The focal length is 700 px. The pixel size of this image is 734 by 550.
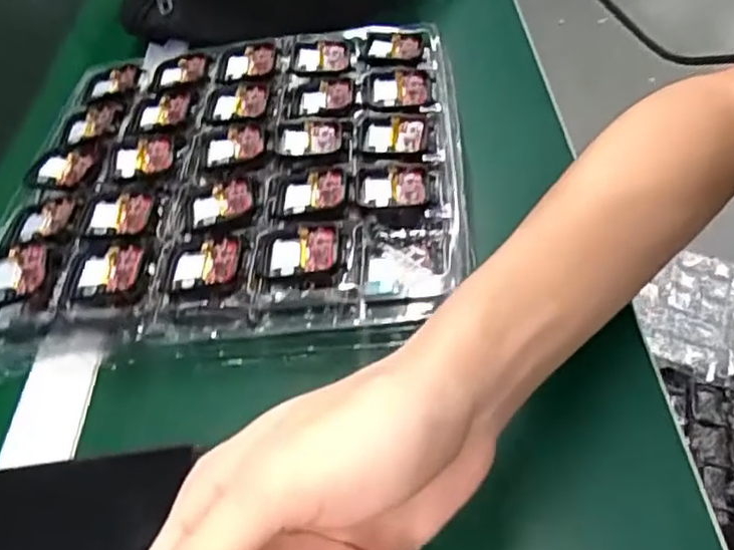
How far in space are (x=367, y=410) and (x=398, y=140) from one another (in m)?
0.240

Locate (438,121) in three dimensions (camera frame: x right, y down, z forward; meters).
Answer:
(0.046, -0.099, 0.448)

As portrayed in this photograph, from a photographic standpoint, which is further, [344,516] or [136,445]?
[136,445]

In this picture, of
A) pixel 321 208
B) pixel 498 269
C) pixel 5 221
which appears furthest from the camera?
pixel 5 221

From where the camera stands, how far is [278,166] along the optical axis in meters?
0.432

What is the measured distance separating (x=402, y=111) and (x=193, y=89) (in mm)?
158

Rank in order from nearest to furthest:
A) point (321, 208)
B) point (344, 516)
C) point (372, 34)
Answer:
point (344, 516) < point (321, 208) < point (372, 34)

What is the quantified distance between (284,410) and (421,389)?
0.156ft

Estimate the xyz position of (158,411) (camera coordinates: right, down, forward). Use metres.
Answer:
(-0.118, 0.077, 0.401)

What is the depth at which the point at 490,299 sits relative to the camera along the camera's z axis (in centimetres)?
28.5

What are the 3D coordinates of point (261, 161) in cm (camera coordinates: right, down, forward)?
(-6.7, -7.2, 43.9)

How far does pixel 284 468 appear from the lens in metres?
0.222

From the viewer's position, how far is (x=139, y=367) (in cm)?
39.4

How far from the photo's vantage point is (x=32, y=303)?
0.397m

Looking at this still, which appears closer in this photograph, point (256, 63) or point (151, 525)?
point (151, 525)

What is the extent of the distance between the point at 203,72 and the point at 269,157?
125 mm

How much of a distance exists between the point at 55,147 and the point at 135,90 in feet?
0.238

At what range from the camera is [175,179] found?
1.470 feet

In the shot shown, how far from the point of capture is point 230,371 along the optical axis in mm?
392

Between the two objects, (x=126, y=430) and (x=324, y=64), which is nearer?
(x=126, y=430)

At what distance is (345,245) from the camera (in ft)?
1.257

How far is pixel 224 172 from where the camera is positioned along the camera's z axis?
1.430 ft

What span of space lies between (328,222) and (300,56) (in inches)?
7.12
